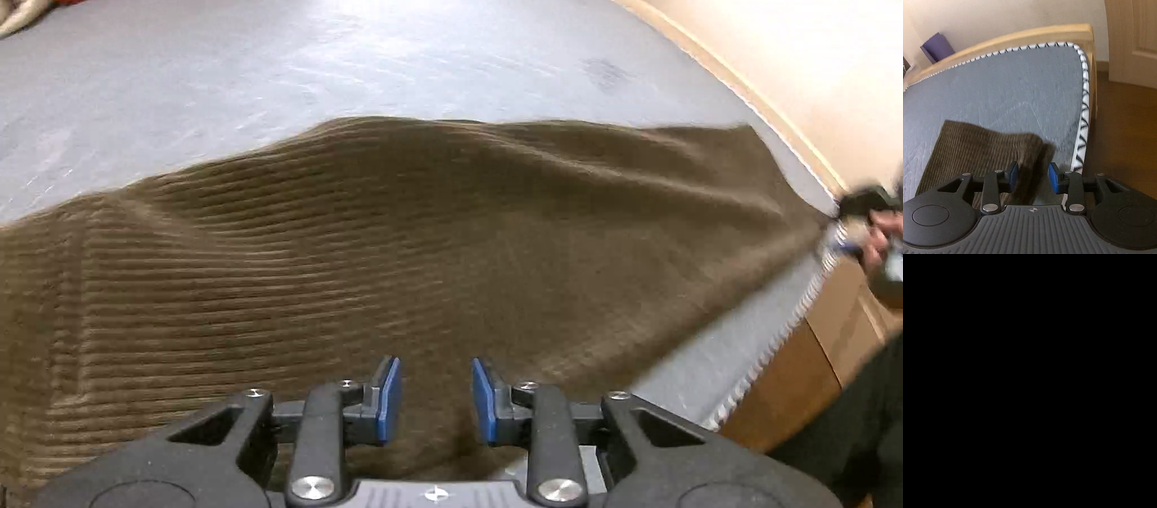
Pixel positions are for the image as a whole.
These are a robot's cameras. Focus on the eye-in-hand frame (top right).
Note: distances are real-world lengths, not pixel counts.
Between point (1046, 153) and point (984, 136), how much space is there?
134 mm

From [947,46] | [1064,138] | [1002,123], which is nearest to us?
[1064,138]

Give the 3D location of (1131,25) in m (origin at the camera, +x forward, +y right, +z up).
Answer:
(0.605, 0.662, 0.689)

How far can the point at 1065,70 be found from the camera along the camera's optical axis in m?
0.366

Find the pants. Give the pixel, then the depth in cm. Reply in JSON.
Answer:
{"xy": [980, 148], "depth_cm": 28.4}

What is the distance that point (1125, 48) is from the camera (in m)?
0.762

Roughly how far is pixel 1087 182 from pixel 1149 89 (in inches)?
51.29

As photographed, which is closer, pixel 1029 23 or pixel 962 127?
pixel 962 127

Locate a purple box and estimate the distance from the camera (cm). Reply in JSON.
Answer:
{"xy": [937, 46], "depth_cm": 99.1}

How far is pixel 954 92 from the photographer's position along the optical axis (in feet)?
1.655

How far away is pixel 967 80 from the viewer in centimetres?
52.4

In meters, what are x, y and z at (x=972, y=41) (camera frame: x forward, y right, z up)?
(1.087, -0.530, 0.778)

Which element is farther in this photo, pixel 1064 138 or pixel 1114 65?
pixel 1114 65

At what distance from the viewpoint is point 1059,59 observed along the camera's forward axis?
40.3 centimetres

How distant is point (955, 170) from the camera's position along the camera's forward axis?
10.72 inches

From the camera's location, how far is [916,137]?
448 millimetres

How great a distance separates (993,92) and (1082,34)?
1.260 ft

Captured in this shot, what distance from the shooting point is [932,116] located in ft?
1.559

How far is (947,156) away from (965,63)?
1.845 ft
